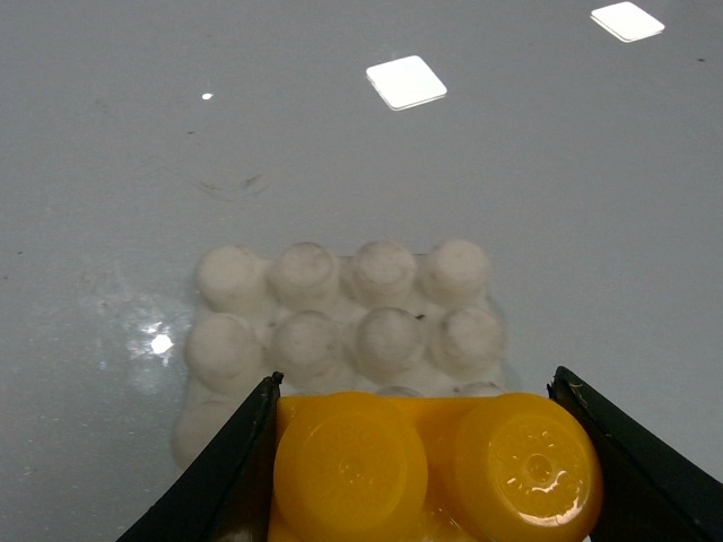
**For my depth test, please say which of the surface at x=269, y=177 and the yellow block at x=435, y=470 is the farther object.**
The surface at x=269, y=177

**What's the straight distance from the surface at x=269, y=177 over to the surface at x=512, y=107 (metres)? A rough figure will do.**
0.16m

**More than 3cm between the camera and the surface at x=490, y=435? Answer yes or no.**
Yes

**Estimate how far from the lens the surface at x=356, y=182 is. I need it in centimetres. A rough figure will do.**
25cm

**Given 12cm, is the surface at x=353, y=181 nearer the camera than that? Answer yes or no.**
No

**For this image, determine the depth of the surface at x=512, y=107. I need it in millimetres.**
287mm

